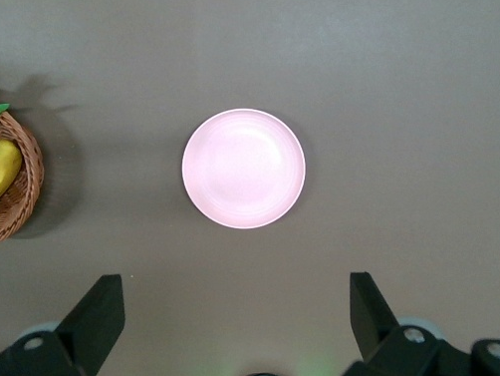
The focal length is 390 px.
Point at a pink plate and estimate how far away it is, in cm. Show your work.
Pixel: (243, 161)
Opposite edges: (182, 168), (305, 168)
Span in pixels = 305 - 182 = 123 px
Actual span: about 19.7 cm
Distance = focal length * actual span / span in pixels = 390 * 19.7 / 123 = 62.5 cm
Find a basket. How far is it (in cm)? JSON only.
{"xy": [11, 210], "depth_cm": 62.0}
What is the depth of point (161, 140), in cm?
63.3
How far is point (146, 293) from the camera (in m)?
0.676
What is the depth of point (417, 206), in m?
0.654
